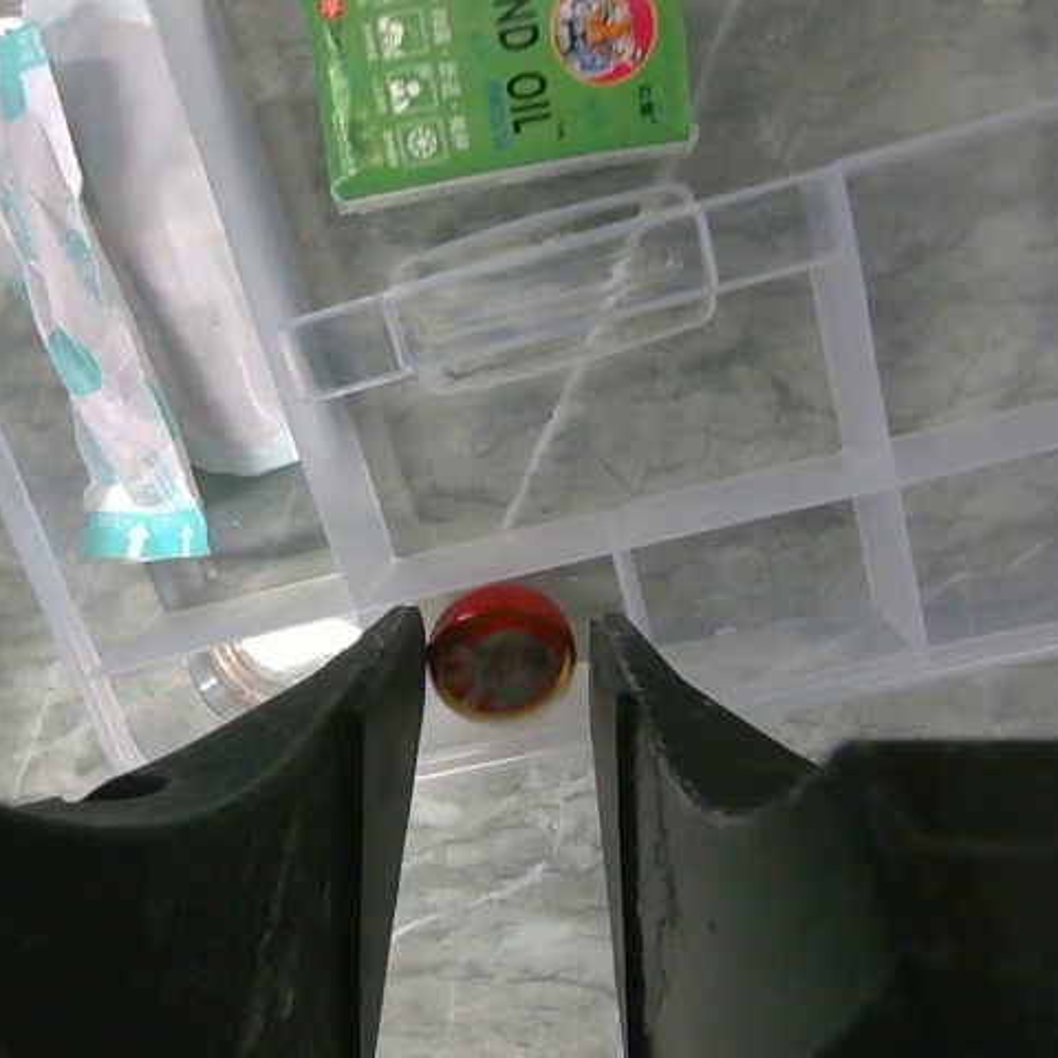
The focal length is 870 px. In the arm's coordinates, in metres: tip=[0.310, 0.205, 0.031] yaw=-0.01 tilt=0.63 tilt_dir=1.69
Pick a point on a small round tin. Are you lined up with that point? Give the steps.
Small round tin: at (503, 651)
Going straight down, the gripper lands at: (524, 617)
Error right in the picture ≈ -0.003 m
Error up in the picture ≈ -0.006 m
Picture right, in the arm's axes = (cos(yaw), sin(yaw)) = (cos(-0.01), sin(-0.01)) = (1.000, -0.010)
Picture up, in the arm's axes = (-sin(yaw), cos(yaw)) = (0.010, 1.000)
Move = error right × picture right + error up × picture up = -0.003 × (1.000, -0.010) + (-0.006) × (0.010, 1.000) = (-0.003, -0.006) m
Target = tip + move = (0.310, 0.205) + (-0.003, -0.006) = (0.307, 0.199) m
Length of the move = √((-0.003)² + (-0.006)²) = 0.007 m
Lined up (within 0.02 m)? 0.007 < 0.02, so yes
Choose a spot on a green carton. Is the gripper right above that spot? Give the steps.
Green carton: at (444, 93)
Going straight down, the gripper lands at: (524, 617)
Error right in the picture ≈ -0.011 m
Error up in the picture ≈ 0.083 m
Picture right, in the arm's axes = (cos(yaw), sin(yaw)) = (cos(-0.01), sin(-0.01)) = (1.000, -0.010)
Picture up, in the arm's axes = (-sin(yaw), cos(yaw)) = (0.010, 1.000)
Move = error right × picture right + error up × picture up = -0.011 × (1.000, -0.010) + 0.083 × (0.010, 1.000) = (-0.010, 0.083) m
Target = tip + move = (0.310, 0.205) + (-0.010, 0.083) = (0.300, 0.288) m
Length of the move = √((-0.010)² + 0.083²) = 0.084 m
Lined up (within 0.02 m)? 0.084 ≥ 0.02, so no
